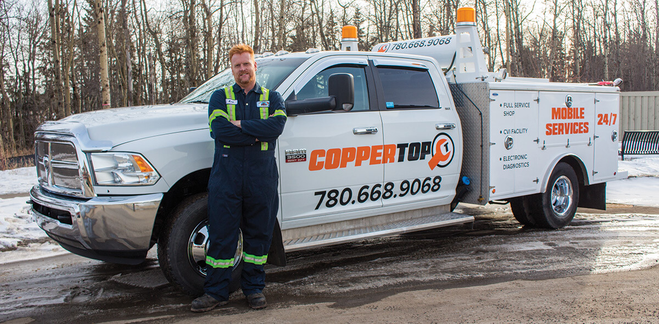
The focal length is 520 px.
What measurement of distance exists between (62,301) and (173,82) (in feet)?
127

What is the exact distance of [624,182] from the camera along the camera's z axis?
35.9ft

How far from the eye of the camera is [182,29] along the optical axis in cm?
3266

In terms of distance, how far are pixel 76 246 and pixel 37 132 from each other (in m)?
1.08

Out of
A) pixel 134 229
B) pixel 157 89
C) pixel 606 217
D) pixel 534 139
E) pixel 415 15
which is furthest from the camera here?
pixel 157 89

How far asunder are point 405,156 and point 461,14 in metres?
2.46

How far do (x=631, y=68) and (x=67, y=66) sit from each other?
44.9 m

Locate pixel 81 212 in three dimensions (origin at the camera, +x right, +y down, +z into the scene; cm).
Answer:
(-176, 36, 372)

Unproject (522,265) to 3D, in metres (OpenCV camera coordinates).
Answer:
(1.90, 1.02, 5.16)

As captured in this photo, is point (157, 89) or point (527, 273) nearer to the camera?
point (527, 273)

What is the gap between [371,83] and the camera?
17.2ft

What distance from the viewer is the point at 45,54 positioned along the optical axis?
40.4 meters

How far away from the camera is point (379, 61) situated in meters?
5.39

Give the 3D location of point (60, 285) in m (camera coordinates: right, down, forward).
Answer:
(-2.40, 1.11, 4.68)

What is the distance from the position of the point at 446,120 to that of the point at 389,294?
7.38ft

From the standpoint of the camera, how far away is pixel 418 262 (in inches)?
209

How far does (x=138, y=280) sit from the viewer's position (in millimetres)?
4809

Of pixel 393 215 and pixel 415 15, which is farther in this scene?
pixel 415 15

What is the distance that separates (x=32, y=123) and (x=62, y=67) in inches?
187

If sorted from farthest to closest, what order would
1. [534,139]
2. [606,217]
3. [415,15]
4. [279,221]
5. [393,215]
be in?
[415,15] → [606,217] → [534,139] → [393,215] → [279,221]

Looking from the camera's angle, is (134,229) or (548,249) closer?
(134,229)

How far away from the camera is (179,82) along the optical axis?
40.3m

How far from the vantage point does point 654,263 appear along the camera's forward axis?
518cm
